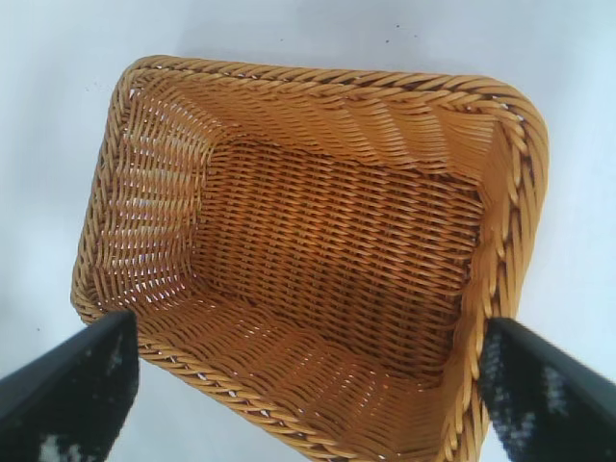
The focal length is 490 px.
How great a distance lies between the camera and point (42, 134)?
538mm

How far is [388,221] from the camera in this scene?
1.017 ft

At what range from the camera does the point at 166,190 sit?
1.247 ft

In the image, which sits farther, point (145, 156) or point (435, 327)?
point (145, 156)

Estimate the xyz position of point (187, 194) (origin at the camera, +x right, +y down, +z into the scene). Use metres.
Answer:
(-0.098, -0.020, 0.392)

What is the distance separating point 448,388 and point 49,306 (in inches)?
16.88

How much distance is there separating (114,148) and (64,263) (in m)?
0.218

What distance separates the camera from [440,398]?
24.8 centimetres

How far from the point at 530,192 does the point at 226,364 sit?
0.187 m

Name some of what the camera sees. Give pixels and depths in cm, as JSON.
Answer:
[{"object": "basket", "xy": [326, 76], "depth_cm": 24.9}]

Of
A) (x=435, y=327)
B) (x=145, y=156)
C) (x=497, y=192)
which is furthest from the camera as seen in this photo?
(x=145, y=156)

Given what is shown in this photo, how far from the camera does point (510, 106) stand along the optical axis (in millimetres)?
197

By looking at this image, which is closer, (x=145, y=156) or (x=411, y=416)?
(x=411, y=416)

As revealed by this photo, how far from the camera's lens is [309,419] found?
0.244 m

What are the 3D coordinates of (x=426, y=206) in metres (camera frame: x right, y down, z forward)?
(0.070, -0.008, 0.298)

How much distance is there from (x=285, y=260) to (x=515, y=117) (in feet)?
0.645

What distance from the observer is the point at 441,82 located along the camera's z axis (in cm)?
21.5

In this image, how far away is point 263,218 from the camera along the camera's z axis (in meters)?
0.363
